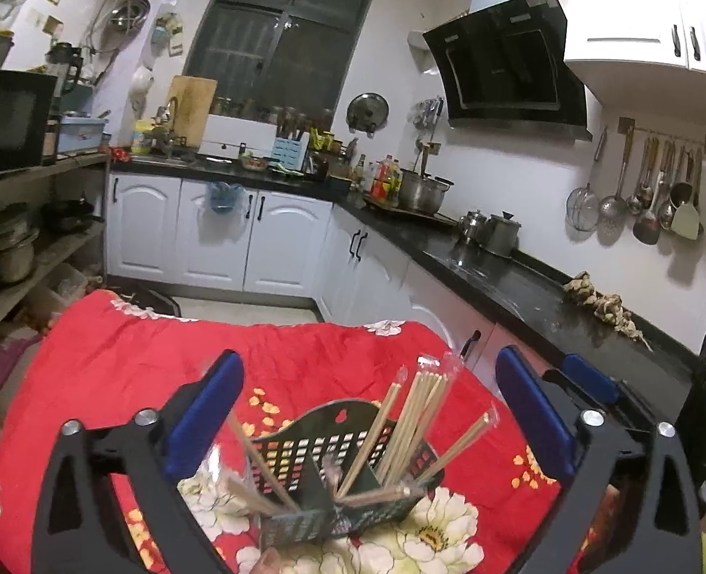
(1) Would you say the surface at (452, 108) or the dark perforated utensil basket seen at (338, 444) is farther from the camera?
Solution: the surface at (452, 108)
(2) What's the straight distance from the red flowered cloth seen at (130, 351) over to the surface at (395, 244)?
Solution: 831 mm
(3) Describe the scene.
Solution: A gripper is over a red floral cloth with a perforated holder of thin sticks on it, in a kitchen with cabinets, a dark countertop and hanging utensils.
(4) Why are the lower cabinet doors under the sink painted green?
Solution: They aren't green, those cabinet doors are white.
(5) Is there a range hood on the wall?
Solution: Yes, a black range hood is mounted on the wall.
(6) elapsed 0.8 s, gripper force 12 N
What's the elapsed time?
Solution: Elapsed time is 0.8 s.
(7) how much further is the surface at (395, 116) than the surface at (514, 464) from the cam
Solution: 1646 mm
